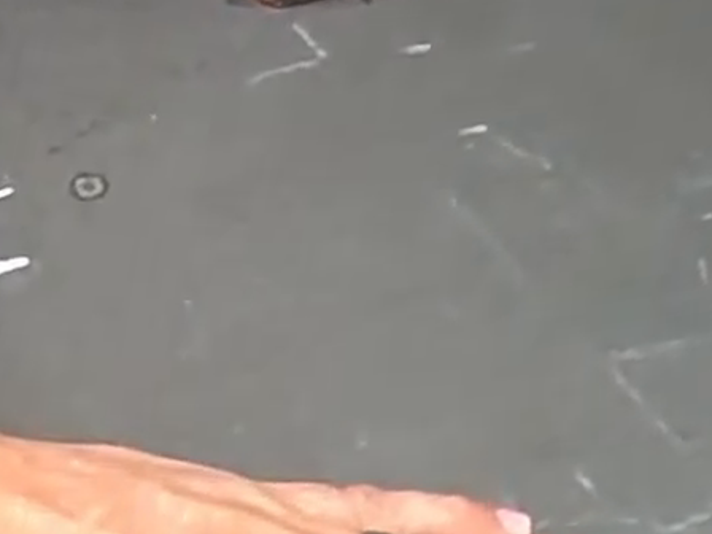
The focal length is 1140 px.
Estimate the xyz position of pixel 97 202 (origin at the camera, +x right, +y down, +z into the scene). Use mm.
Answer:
(-82, -20, 357)

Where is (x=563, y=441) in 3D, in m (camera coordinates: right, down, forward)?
(0.055, 0.046, 0.310)

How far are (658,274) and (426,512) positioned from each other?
0.420 ft

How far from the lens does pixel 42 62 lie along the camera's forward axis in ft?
1.297

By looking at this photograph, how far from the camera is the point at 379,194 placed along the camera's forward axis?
36.7cm

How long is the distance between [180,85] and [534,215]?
0.428 feet

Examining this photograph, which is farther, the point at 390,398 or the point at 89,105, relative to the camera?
the point at 89,105

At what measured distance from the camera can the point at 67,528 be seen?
220 millimetres

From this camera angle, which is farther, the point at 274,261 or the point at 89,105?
the point at 89,105

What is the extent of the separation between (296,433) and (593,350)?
93 mm

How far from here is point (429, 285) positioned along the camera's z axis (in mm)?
347

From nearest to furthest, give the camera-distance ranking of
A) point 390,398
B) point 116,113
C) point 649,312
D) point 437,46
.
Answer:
1. point 390,398
2. point 649,312
3. point 116,113
4. point 437,46

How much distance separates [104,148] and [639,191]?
0.177 m

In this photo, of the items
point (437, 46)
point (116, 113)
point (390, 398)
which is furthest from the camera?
point (437, 46)

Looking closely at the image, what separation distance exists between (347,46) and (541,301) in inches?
5.35

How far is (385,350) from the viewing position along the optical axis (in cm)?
32.5

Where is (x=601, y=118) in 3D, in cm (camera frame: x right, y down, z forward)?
(8.5, -5.2, 40.3)

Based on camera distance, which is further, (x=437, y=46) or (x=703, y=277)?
(x=437, y=46)

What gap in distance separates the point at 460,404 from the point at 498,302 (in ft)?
0.141

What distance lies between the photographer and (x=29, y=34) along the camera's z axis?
0.408 meters

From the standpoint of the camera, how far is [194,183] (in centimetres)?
36.3

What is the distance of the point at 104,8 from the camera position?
1.398 feet

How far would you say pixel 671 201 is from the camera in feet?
1.262
